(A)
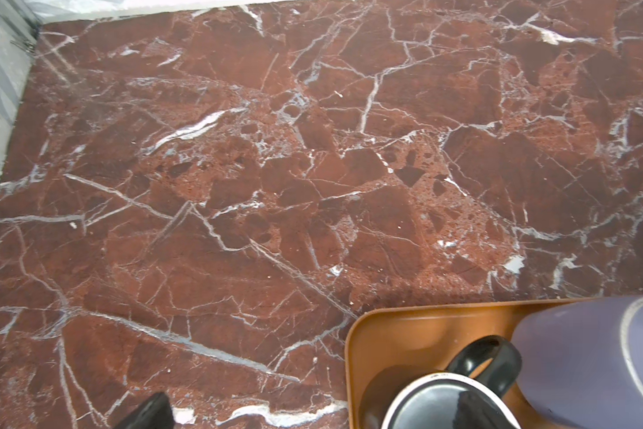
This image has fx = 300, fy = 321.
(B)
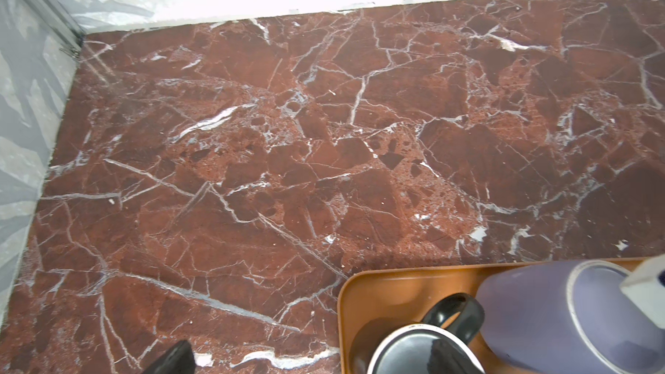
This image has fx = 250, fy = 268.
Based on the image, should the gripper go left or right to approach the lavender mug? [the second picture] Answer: right
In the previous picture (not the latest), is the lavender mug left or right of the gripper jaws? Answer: right
